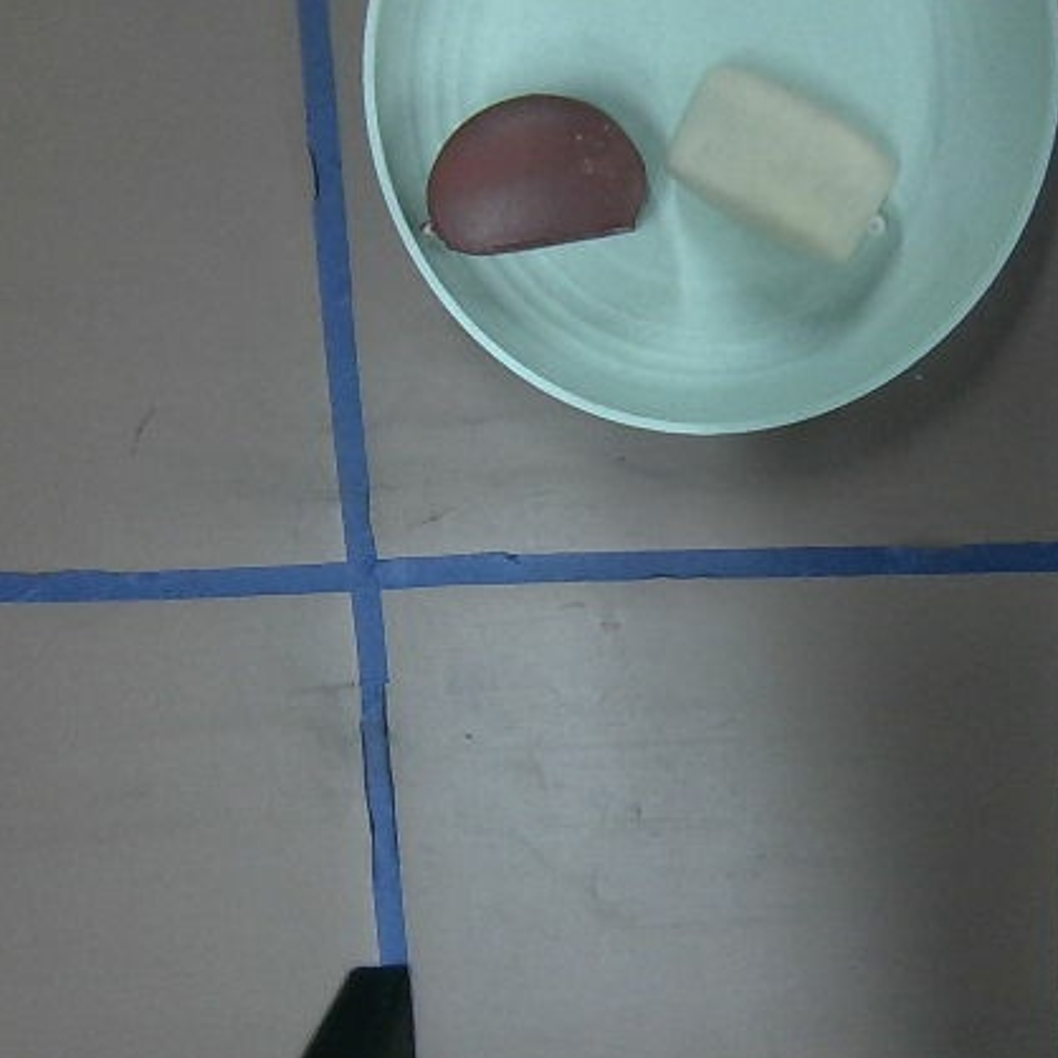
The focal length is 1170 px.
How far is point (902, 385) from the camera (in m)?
0.373
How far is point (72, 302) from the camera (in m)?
0.379
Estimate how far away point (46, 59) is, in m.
0.364
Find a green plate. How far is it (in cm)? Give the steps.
Pixel: (684, 325)
Endpoints: (385, 194), (1036, 194)
Span in the image = 1036 − 385 = 651 px
Physical span ≈ 18.9 cm
Distance from the camera = focal length × physical span ÷ span in the image = 1170 × 18.9 ÷ 651 = 34.0 cm
